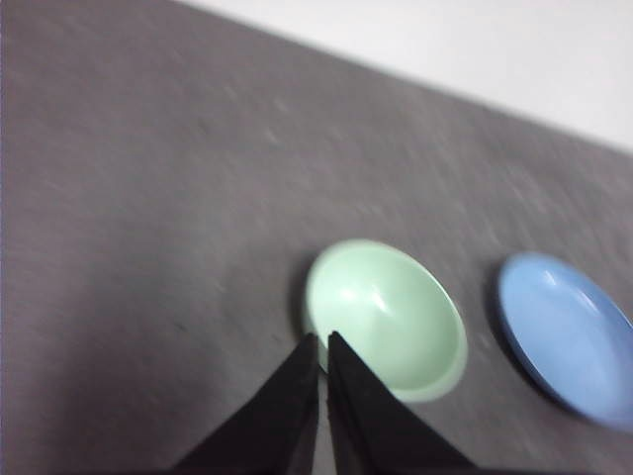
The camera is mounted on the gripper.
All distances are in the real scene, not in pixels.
Q: How far do you reckon point <117, 130> is from point <412, 355>?
A: It comes to 34.1 cm.
Q: What depth would a depth sensor at the camera report for point <487, 377>?
A: Close to 42.2 cm.
Q: the depth at point <208, 55>?
A: Looks like 56.8 cm.
Q: how far apart point <609, 242> and point <535, 170>
A: Around 15.8 cm.
